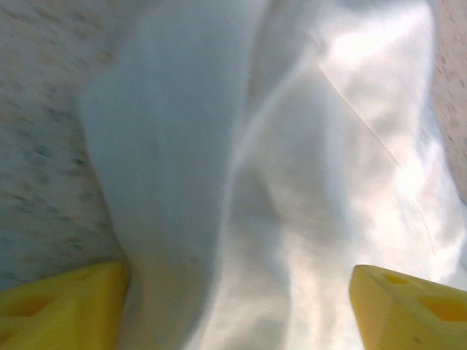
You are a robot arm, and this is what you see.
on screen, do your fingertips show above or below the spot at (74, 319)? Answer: above
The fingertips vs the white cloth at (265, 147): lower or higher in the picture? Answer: lower
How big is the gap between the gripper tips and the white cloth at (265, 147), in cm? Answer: 5
